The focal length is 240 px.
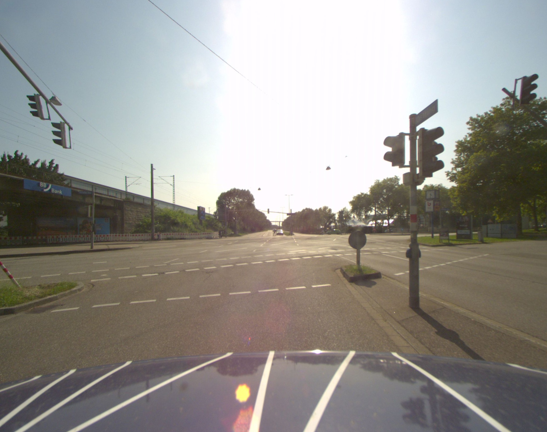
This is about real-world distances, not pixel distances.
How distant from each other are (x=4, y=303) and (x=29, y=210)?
34701 mm

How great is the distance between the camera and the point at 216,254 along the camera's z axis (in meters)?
14.6

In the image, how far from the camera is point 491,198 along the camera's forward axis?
29.6m

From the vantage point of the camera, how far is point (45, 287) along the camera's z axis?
7.02m

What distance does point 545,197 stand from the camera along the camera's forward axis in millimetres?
33818

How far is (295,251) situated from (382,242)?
12.2 metres

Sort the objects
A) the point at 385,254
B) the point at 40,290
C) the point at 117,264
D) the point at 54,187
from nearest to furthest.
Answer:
the point at 40,290, the point at 117,264, the point at 385,254, the point at 54,187

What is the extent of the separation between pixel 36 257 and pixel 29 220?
21537 mm

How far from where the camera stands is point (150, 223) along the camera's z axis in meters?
39.7

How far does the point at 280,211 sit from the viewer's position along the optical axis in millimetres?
55910

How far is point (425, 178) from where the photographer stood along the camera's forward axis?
4.13 m

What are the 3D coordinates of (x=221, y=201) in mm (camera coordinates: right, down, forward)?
(-13826, -3567, 63640)

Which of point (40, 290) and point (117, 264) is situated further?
point (117, 264)

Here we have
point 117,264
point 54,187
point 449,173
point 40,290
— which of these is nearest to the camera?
point 40,290

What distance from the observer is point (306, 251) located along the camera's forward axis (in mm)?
15748

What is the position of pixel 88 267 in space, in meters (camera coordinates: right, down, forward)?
(-8.44, 2.36, 10.62)

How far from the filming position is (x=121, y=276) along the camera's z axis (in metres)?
8.31

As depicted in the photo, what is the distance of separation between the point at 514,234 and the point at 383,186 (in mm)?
50005

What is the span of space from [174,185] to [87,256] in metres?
41.8

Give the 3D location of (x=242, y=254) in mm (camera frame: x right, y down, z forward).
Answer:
(-1944, 2419, 14506)

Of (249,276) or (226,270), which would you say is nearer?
(249,276)

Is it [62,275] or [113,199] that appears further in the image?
[113,199]

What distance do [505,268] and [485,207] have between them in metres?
32.9
